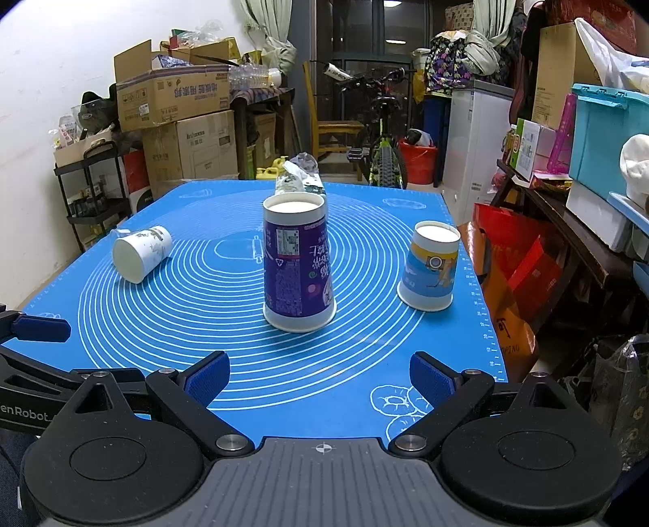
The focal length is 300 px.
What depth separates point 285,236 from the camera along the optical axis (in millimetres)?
254

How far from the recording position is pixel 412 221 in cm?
52.8

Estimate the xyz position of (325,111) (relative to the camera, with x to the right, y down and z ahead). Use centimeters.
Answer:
(0.7, -165.7, 256.2)

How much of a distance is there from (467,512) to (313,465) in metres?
0.031

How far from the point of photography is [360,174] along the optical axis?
88.42 inches

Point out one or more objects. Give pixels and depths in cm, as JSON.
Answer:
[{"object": "blue cup", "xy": [430, 265], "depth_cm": 30.3}, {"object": "purple cup", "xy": [298, 265], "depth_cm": 26.7}, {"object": "bicycle", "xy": [381, 133], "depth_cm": 115.8}, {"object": "white cup", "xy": [142, 253], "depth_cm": 35.0}, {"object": "tissue box", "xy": [300, 180], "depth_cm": 50.0}]

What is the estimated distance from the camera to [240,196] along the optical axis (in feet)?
2.087

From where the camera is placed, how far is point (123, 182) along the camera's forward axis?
3.506 ft

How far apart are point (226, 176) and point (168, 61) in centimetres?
64.8

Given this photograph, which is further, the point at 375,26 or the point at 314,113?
the point at 375,26

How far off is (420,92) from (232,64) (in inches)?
63.47

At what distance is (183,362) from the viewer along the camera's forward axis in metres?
0.267

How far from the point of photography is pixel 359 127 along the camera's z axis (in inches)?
80.02

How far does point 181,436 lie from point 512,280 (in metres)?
0.976

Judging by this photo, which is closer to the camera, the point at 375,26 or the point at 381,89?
the point at 381,89

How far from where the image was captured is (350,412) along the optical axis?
229 mm

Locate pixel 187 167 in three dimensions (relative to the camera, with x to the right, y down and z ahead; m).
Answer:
(-0.565, -0.486, 1.092)

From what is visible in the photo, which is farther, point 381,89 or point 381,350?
point 381,89
